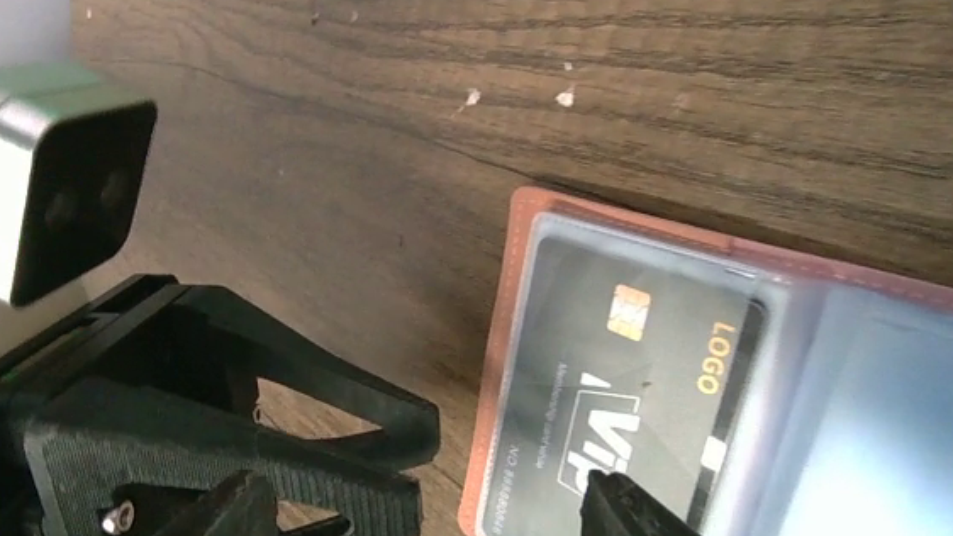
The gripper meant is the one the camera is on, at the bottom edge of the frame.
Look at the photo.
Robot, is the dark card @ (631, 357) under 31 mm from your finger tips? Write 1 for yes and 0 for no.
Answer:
0
